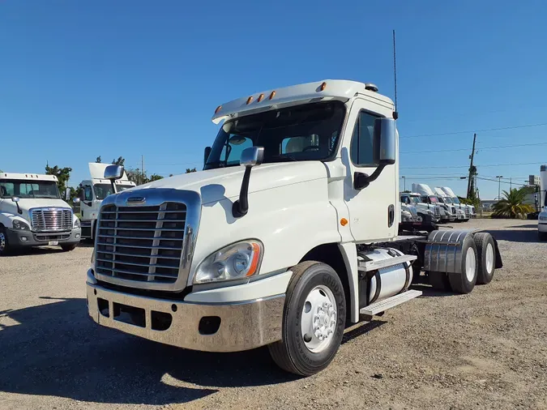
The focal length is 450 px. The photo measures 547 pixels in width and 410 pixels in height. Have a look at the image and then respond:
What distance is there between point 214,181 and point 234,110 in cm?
179

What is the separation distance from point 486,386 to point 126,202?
3453 millimetres

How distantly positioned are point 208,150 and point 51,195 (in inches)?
471

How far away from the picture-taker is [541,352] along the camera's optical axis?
4578 millimetres

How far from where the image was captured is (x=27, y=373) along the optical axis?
14.0 ft

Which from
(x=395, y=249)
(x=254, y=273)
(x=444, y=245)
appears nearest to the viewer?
(x=254, y=273)

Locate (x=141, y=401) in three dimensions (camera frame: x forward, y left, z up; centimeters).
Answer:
(359, 107, -159)

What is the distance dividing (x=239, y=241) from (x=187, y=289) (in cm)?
56

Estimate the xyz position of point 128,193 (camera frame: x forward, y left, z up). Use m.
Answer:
(4.00, 1.30, 0.11)

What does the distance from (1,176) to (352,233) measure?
13964 millimetres

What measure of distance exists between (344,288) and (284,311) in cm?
110

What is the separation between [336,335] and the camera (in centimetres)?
421

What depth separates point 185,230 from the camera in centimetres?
349

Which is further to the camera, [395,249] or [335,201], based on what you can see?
[395,249]

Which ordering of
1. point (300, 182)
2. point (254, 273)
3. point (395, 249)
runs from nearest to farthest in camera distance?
point (254, 273) < point (300, 182) < point (395, 249)

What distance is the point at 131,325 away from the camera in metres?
3.79

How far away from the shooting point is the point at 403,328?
18.0ft

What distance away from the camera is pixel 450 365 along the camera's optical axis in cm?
425

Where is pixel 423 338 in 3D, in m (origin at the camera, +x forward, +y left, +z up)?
(5.10, -1.72, -1.53)

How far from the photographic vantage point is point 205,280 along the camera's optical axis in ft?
11.4

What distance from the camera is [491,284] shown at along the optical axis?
8336 mm

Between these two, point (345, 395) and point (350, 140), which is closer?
point (345, 395)

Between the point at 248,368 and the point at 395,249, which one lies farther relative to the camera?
the point at 395,249
